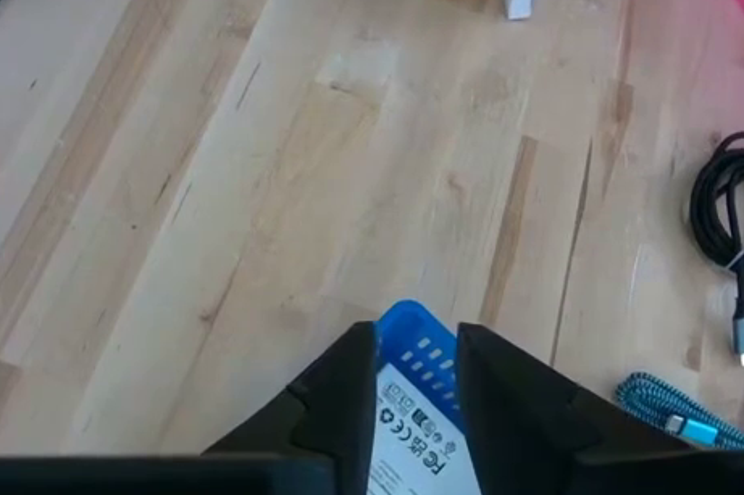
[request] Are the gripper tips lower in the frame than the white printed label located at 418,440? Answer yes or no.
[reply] no
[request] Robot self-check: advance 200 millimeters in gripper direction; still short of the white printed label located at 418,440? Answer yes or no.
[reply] no
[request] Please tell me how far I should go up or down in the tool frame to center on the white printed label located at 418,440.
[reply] down by 109 millimeters
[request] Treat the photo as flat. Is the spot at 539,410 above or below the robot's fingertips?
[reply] below
